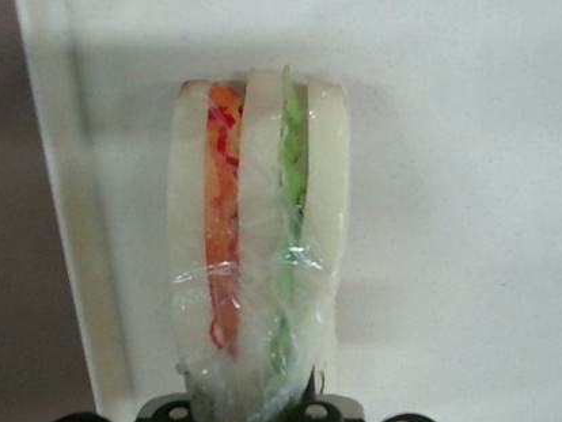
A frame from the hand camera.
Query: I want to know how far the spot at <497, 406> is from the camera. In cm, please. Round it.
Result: Maybe 22 cm.
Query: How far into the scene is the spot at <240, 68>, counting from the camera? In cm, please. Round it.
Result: Depth: 18 cm.
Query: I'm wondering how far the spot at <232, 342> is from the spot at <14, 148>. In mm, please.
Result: Around 120 mm.
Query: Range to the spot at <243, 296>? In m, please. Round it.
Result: It's roughly 0.13 m from the lens.
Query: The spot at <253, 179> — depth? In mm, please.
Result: The spot at <253, 179> sits about 138 mm away.
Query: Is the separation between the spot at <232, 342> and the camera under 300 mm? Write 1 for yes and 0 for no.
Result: 1
